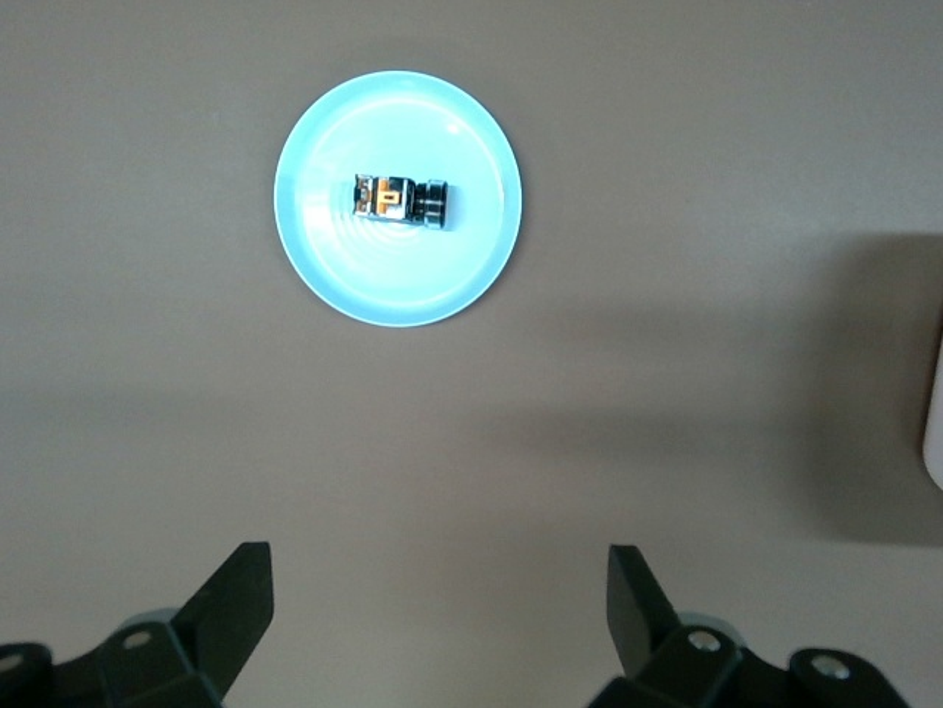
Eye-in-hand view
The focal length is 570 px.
Moving forward 40 cm along where it's aimed, does the hand stay short of the light blue plate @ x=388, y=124?
(1) Yes
(2) No
(2) No
What lateral offset do the fingertips have to make up to be aligned with the light blue plate?
(1) right 6 cm
(2) left 6 cm
(2) left 6 cm
